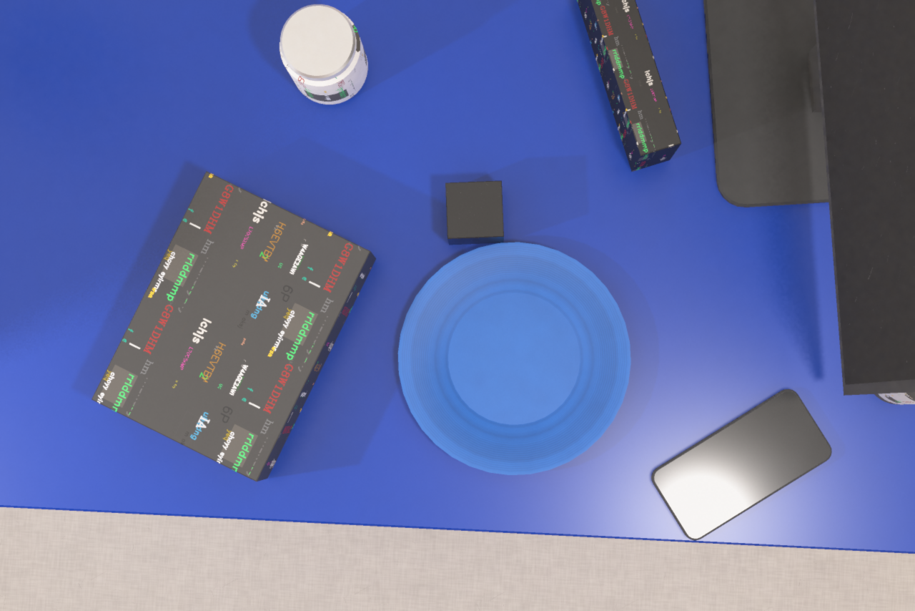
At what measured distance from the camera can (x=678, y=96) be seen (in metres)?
1.400

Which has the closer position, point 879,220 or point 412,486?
point 879,220

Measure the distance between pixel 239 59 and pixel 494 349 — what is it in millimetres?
360

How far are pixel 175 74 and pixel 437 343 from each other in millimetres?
352

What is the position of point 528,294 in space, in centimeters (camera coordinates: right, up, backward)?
(6.5, 1.0, -138.6)

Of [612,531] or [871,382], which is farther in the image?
[612,531]

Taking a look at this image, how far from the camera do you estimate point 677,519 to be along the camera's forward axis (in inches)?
53.75

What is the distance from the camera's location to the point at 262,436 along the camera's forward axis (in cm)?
131.9

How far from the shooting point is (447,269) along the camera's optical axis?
137.8cm

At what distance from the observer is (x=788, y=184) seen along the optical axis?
138.2cm

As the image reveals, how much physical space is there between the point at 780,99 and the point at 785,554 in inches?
42.85

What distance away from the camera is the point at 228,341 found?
132.6 centimetres

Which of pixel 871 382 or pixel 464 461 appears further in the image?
pixel 464 461

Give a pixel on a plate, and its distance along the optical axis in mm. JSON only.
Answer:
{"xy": [514, 358], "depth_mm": 1383}

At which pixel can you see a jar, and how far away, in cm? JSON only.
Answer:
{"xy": [323, 54], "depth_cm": 130.4}

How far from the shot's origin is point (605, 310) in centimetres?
137.3

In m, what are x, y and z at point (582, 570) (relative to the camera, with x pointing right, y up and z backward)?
(0.191, -0.403, -2.300)

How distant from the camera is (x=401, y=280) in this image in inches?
54.88

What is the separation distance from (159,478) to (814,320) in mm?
617
